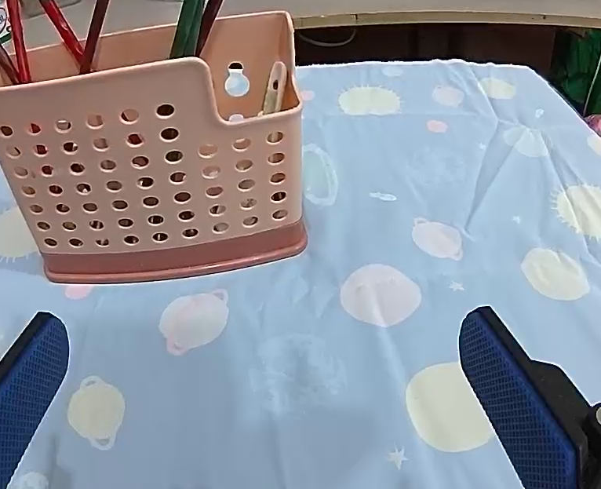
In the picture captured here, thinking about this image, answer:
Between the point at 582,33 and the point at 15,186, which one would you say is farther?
the point at 582,33

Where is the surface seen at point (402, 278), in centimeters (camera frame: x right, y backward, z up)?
(6.4, -29.9, -2.2)

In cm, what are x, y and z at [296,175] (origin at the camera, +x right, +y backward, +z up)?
(-0.2, -28.9, 4.1)

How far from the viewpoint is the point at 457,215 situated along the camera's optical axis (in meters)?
0.338

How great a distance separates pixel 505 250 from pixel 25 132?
0.307 metres

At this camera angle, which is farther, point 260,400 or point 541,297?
point 541,297

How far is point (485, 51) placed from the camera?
0.725m

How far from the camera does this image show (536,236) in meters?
0.318

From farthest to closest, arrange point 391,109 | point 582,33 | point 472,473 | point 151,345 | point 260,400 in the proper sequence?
point 582,33 → point 391,109 → point 151,345 → point 260,400 → point 472,473

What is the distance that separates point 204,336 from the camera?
276mm

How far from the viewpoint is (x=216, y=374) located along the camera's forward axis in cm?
25.8

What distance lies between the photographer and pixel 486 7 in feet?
1.953

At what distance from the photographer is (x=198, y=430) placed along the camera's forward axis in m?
0.236

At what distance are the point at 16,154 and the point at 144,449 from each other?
17.8 cm

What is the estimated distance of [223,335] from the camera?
27.5 centimetres

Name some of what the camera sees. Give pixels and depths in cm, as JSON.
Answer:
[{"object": "pale utensil", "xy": [274, 89], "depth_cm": 29.2}]

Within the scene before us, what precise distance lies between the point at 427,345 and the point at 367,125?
22.9 cm

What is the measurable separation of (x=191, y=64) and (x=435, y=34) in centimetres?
59.7
